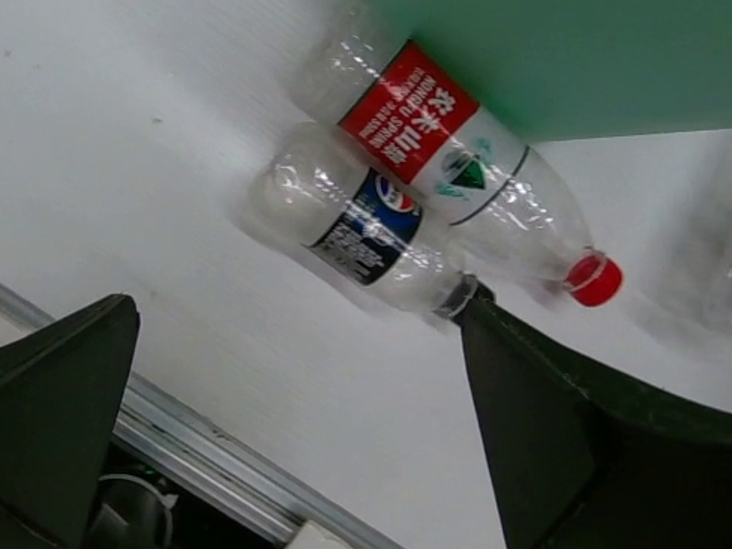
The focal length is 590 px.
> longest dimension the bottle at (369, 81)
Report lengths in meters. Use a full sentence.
The true length of the bottle at (369, 81), not its pixel size, is 0.226 m.
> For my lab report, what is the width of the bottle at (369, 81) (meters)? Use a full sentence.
The width of the bottle at (369, 81) is 0.057 m.
